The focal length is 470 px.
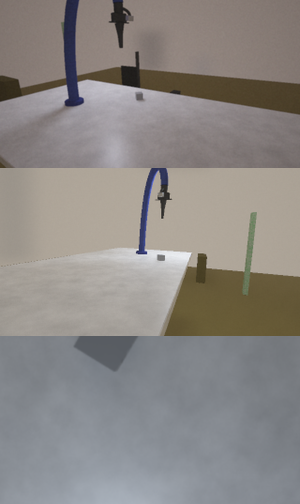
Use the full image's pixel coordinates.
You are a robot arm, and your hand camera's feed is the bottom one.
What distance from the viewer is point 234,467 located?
39.3 cm

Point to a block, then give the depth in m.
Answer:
(107, 338), 0.344 m

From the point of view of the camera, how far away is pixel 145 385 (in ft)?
1.257

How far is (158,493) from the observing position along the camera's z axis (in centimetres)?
39.5

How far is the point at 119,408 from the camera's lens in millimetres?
385
